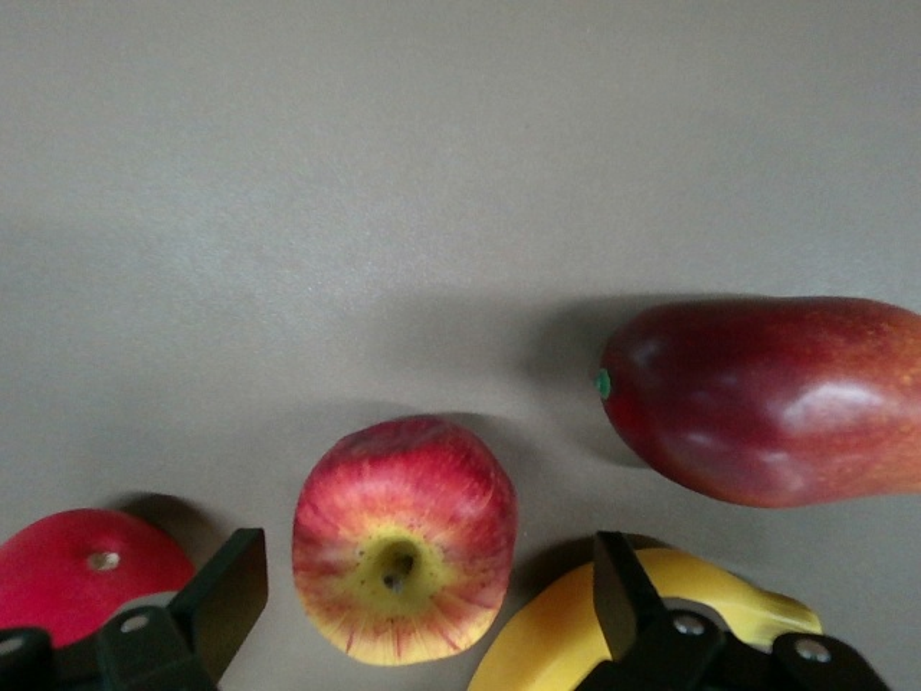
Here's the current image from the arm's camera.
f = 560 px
alignment offset from the gripper's centerline to the plain red fruit @ (85, 569): Left: 10.5 cm / down: 0.4 cm
the apple @ (405, 537) lateral offset from the gripper axis: Left: 0.6 cm
Image up/down needed from the tool axis for the apple @ (405, 537): Up
